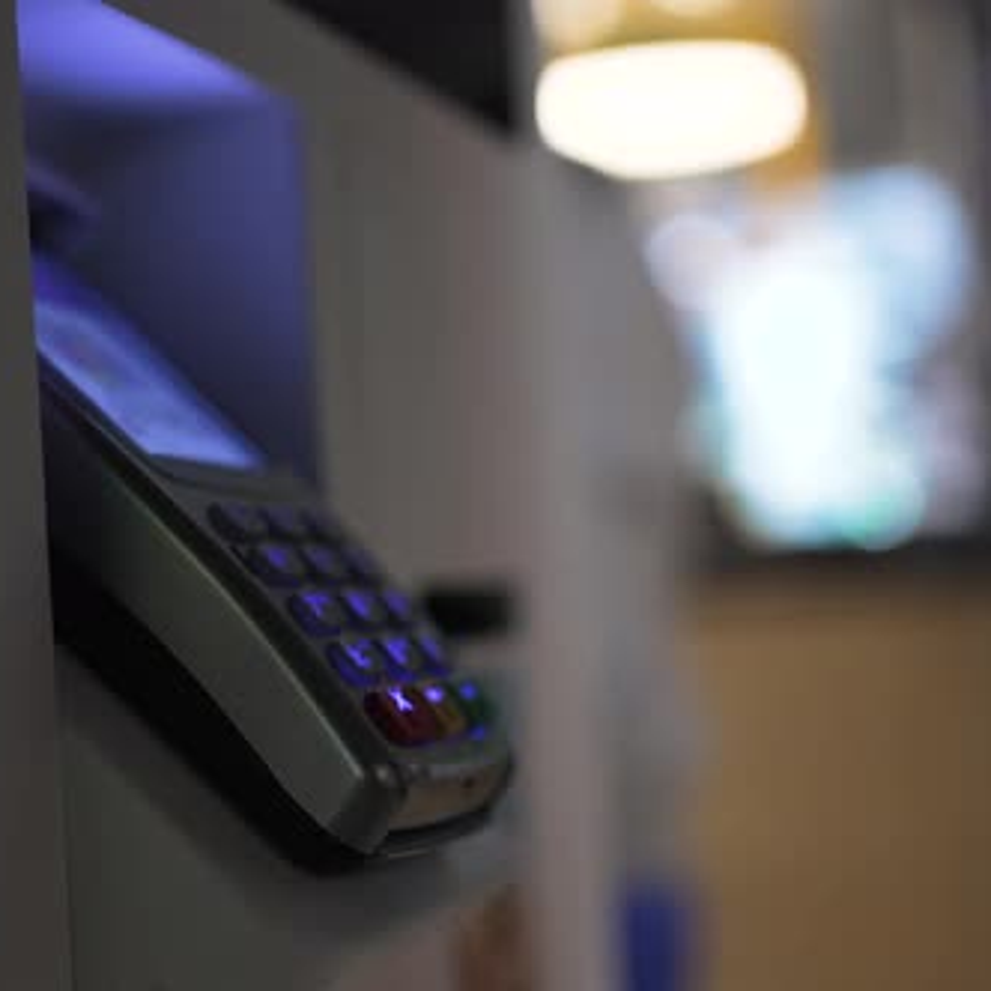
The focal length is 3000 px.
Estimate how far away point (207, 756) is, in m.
0.578
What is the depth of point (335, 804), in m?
0.568
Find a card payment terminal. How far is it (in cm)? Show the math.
Pixel: (243, 610)
Opposite edges: (34, 264), (434, 843)
Size in the image = sqrt((434 - 34)^2 + (843 - 264)^2) = 704 px
Real size: about 13.6 cm
Depth = focal length * real size / size in the image = 3000 * 13.6 / 704 = 58.0 cm
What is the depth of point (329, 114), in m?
0.655
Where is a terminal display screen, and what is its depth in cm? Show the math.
Pixel: (132, 380)
Opposite edges: (37, 297), (255, 470)
Size in the image = sqrt((255 - 37)^2 + (470 - 297)^2) = 278 px
Real size: about 5.7 cm
Depth = focal length * real size / size in the image = 3000 * 5.7 / 278 = 61.5 cm
